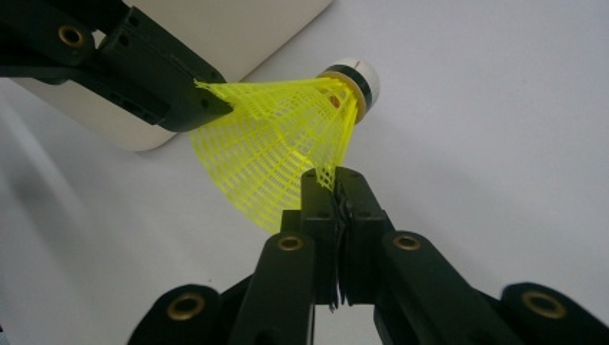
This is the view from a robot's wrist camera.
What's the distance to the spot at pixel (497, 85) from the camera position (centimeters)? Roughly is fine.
It's about 24 cm away.
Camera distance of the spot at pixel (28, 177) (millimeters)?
It's about 250 mm away.
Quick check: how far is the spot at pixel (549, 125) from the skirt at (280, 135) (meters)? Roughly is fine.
Roughly 0.22 m.
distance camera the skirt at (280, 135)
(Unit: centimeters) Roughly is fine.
Roughly 10 cm.
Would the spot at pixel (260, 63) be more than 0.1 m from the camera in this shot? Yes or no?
Yes.
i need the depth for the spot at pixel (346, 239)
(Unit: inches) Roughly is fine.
It's 3 in away.
